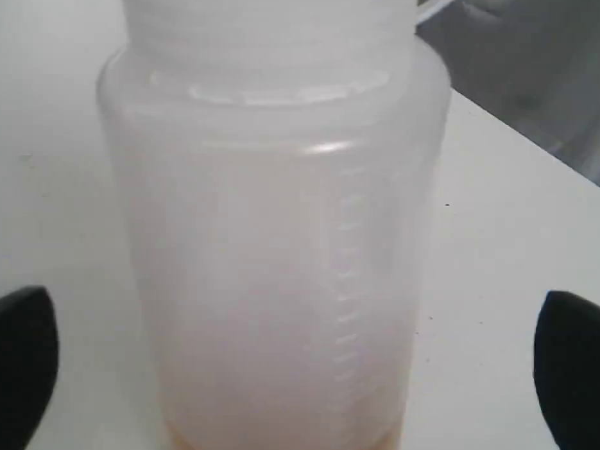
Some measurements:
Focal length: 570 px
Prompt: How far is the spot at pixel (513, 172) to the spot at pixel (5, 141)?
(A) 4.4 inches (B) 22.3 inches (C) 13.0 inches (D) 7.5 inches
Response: C

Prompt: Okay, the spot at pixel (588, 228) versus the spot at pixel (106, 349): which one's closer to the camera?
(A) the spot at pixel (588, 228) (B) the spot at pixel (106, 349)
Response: B

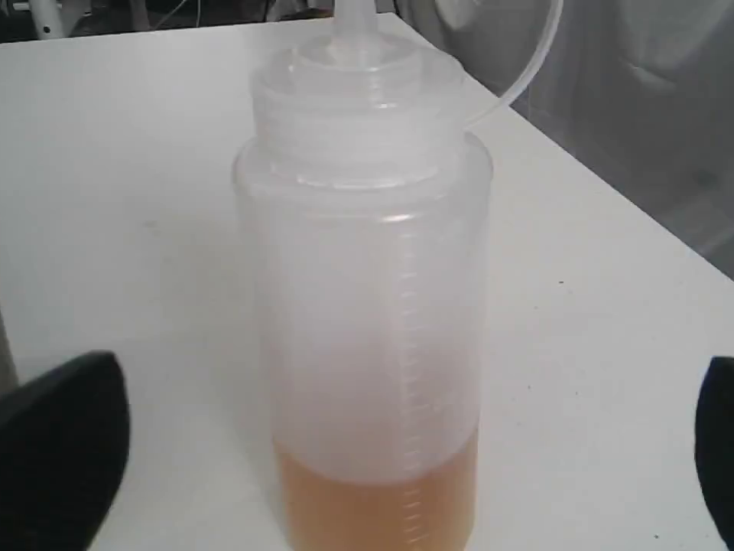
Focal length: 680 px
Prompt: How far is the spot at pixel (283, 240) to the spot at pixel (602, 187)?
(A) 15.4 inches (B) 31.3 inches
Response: A

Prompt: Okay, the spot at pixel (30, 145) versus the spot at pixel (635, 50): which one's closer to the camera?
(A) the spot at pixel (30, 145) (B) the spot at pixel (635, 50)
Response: A

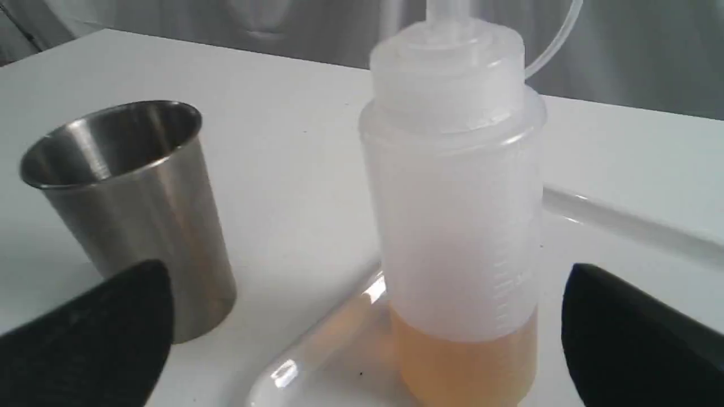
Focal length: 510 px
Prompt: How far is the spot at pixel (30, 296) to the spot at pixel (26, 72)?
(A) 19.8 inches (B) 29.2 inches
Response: A

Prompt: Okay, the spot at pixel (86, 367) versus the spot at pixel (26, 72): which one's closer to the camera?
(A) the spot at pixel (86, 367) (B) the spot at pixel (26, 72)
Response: A

